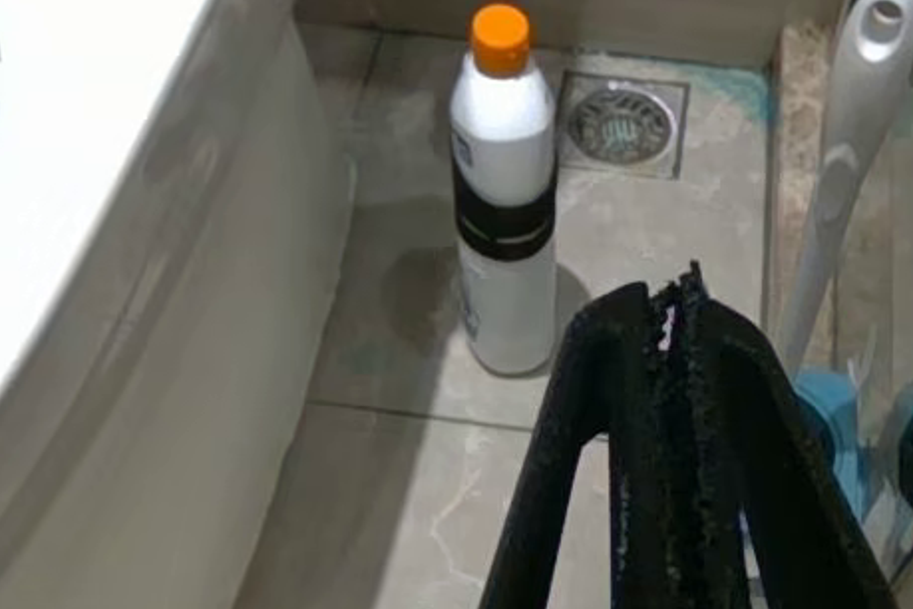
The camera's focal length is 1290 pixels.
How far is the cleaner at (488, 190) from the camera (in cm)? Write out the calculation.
True span ~ 6.2 cm
Edges: (451, 192), (557, 187)
Span in pixels = sqrt((557 - 451)**2 + (192 - 187)**2) = 106 px
Distance = focal length * true span / span in pixels = 1290 * 6.2 / 106 = 75.5 cm
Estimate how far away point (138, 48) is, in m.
0.49
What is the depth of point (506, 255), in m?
0.79
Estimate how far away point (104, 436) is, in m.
0.52
